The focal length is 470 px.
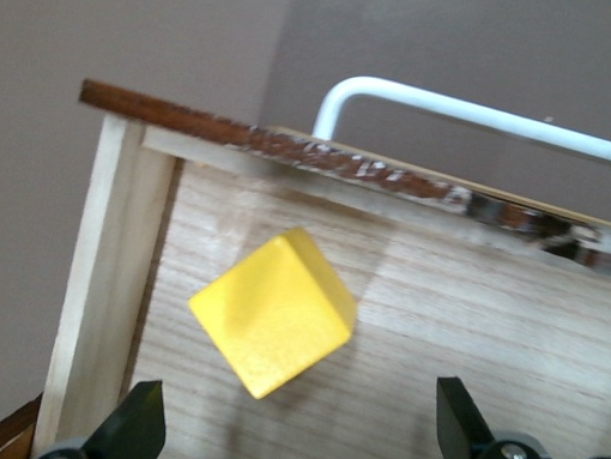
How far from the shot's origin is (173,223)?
9.11 inches

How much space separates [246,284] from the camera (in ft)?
0.587

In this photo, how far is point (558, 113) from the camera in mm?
298

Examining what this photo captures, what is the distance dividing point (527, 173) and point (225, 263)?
0.213 meters

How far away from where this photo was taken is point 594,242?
14.4 centimetres

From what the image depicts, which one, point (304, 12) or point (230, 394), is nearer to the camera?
point (230, 394)

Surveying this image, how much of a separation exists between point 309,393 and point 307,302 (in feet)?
0.261

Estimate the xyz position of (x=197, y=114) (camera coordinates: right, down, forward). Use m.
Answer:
(-0.036, -0.039, 0.157)

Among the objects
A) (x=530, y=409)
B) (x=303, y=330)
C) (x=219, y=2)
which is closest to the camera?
(x=303, y=330)

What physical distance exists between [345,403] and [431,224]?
107 mm

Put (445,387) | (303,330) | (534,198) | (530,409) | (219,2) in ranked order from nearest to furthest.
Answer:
(445,387) → (303,330) → (530,409) → (534,198) → (219,2)

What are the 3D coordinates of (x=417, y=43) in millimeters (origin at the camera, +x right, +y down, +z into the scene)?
(76, -126, 307)

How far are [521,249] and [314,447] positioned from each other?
0.146 m

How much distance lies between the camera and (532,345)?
21.3 centimetres

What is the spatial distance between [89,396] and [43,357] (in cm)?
21.7

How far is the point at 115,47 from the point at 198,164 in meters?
0.180

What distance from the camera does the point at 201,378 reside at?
0.241 metres

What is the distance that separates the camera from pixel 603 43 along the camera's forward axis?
287mm

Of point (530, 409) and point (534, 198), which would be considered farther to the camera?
point (534, 198)

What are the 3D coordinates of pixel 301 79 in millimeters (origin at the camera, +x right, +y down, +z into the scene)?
(-3, -106, 325)

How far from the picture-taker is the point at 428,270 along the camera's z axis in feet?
0.708

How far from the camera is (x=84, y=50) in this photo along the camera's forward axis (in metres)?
0.348

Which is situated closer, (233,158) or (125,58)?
(233,158)
